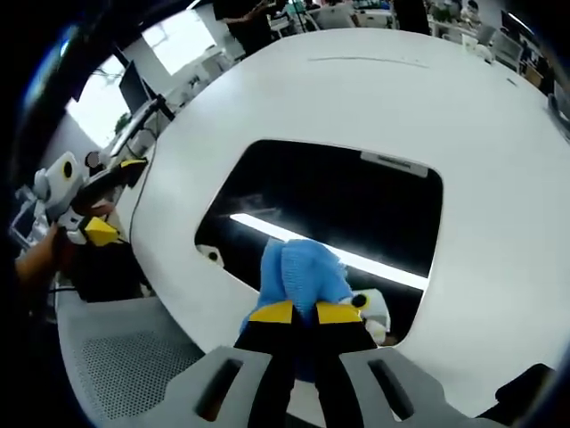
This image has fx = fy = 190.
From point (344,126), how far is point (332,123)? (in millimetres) about 17 mm
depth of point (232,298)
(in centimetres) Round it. about 16 cm
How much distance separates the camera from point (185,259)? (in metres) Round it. about 0.20 m
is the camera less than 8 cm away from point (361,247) no
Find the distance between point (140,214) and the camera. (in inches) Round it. about 12 in
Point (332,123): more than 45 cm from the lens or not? no
